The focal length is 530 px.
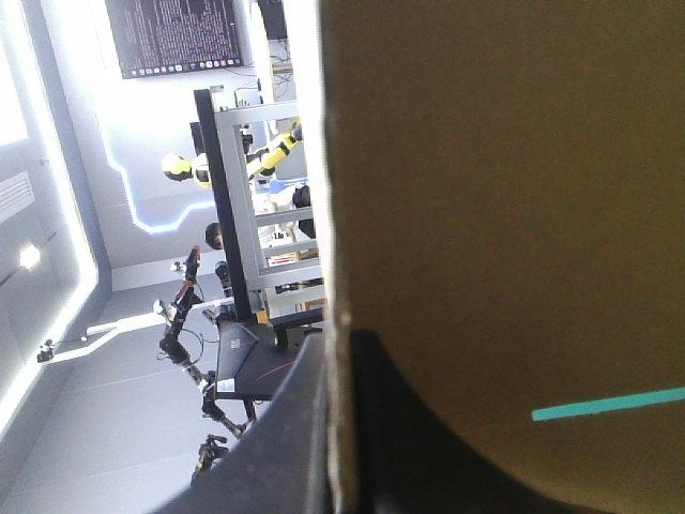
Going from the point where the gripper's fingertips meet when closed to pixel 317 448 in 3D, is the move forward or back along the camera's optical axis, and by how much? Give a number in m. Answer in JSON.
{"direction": "back", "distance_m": 0.046}

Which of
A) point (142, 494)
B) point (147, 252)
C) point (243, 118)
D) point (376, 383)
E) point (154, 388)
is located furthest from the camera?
point (147, 252)

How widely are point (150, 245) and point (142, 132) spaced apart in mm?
1081

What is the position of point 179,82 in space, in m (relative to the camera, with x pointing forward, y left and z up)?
(4.954, 1.476, 1.376)

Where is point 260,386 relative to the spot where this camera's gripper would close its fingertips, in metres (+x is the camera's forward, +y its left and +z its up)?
(1.141, 0.185, -0.338)

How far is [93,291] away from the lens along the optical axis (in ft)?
15.625

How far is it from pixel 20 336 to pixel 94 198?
1.507 metres

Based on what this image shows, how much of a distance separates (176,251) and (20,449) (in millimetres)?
2176

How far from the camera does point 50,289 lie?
427.0 cm

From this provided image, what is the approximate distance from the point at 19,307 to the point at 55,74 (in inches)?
80.66

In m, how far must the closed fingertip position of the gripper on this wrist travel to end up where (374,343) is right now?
0.016

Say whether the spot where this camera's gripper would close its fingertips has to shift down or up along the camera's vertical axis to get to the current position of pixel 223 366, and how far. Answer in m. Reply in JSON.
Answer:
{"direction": "down", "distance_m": 0.311}

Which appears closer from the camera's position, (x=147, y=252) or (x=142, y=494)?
(x=142, y=494)

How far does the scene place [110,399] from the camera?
392.1cm

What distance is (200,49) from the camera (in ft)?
16.299

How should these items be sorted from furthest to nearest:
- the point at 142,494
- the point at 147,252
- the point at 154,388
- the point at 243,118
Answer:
the point at 147,252 → the point at 154,388 → the point at 142,494 → the point at 243,118

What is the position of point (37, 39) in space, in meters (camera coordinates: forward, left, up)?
(4.453, 2.496, 1.597)

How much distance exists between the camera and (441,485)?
0.063 m

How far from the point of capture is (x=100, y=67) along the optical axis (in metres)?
4.735

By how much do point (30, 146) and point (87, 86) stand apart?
2.582 ft

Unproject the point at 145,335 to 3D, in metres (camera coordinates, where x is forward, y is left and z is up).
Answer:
(4.614, 1.671, -0.913)

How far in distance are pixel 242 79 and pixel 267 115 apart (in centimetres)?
401.7

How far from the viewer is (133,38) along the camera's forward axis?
4.785 metres

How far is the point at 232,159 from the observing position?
1.347 metres

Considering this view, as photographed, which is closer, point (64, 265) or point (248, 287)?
point (248, 287)

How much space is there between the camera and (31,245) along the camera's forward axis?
4118 millimetres

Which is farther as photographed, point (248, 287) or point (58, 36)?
point (58, 36)
